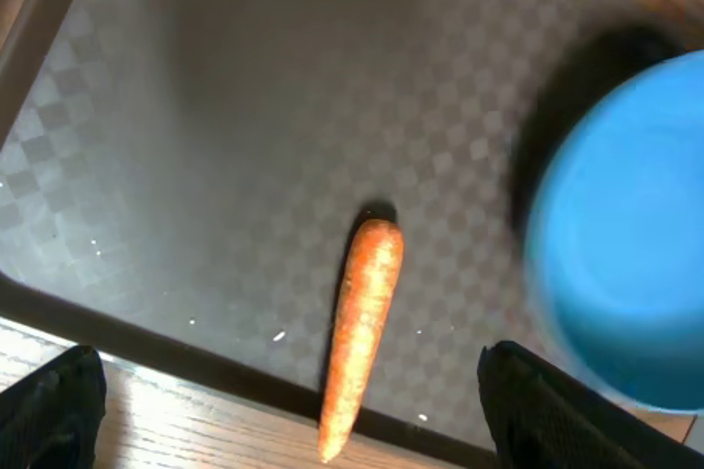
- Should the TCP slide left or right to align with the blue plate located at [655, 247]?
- right
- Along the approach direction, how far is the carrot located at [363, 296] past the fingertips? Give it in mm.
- 145 millimeters
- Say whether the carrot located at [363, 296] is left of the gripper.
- no
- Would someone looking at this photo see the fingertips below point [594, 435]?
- no
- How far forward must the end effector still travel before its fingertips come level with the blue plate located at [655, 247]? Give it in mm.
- 202 millimeters
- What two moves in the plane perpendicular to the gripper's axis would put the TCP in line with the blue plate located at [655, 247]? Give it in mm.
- right: 233 millimeters, down: 101 millimeters
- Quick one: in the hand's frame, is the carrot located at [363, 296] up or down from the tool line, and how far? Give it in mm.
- down: 96 millimeters
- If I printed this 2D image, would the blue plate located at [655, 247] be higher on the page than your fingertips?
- yes
